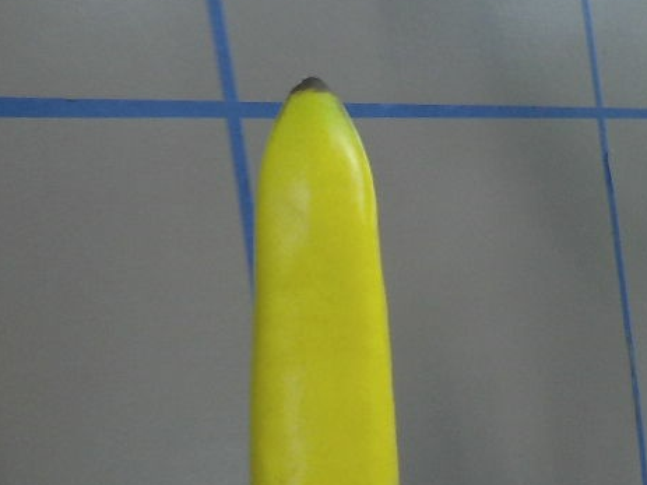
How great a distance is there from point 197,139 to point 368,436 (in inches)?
9.89

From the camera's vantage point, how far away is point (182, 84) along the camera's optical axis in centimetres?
37.0

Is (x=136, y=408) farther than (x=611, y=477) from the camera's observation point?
No

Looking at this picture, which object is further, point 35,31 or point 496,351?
point 496,351

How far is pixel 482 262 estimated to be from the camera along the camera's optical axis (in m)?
0.516

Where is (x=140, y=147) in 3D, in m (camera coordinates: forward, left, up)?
(0.352, 0.101, 0.052)

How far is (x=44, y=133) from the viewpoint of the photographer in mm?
322

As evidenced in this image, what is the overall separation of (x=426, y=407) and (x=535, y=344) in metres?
0.132

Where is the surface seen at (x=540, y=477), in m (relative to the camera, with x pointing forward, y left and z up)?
(0.542, -0.177, -0.193)

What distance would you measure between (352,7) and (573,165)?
266mm

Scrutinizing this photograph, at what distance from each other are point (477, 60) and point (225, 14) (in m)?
0.226

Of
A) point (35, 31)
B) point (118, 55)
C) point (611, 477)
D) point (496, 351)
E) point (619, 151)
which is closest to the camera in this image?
point (35, 31)

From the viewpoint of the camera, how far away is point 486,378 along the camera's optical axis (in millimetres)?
510

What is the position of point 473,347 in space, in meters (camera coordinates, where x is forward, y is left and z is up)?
(0.503, -0.114, -0.080)

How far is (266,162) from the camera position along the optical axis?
0.193 metres

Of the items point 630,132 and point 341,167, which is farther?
point 630,132

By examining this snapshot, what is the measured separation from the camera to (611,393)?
23.95 inches

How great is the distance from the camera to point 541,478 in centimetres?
54.3

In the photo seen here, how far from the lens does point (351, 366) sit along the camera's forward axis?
6.55 inches

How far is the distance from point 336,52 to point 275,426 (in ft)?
1.073

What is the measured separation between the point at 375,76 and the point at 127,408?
0.907 feet

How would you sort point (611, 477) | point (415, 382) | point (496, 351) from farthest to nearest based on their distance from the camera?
1. point (611, 477)
2. point (496, 351)
3. point (415, 382)

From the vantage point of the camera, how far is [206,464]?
0.365 metres
